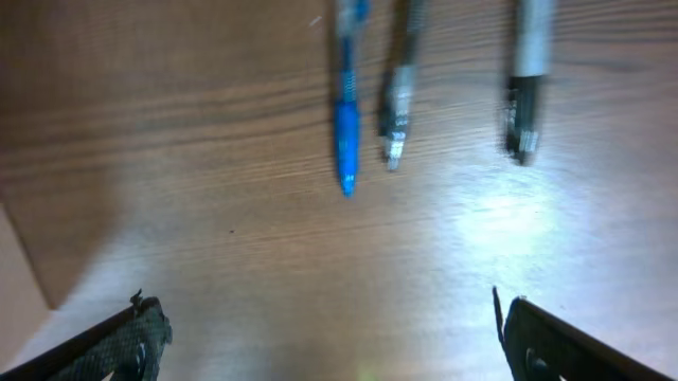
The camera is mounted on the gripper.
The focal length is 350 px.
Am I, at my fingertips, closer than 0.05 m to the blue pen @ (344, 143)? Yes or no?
No.
